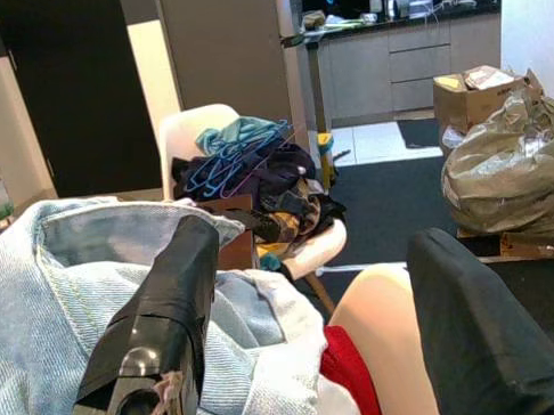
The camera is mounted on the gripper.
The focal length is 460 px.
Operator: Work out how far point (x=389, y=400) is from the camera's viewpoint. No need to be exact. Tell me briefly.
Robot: It's 41 cm away.
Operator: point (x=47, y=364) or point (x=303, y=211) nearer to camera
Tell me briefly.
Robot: Point (x=47, y=364).
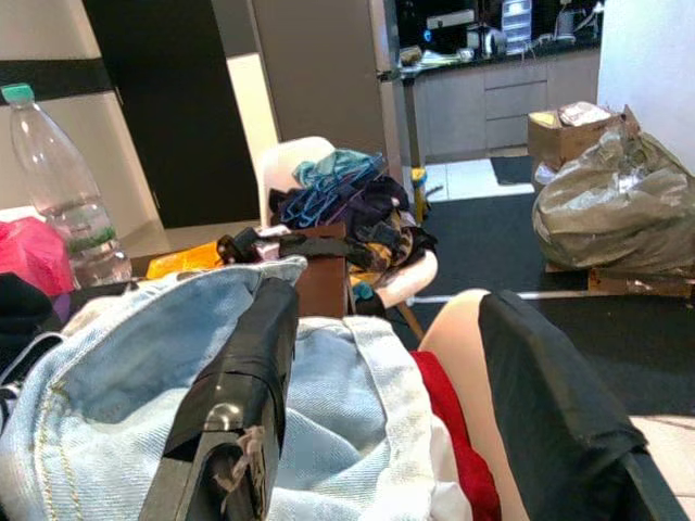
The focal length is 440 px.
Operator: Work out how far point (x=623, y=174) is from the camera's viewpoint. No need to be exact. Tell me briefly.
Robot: It's 144 cm away.
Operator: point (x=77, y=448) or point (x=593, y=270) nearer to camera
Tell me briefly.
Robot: Point (x=77, y=448).
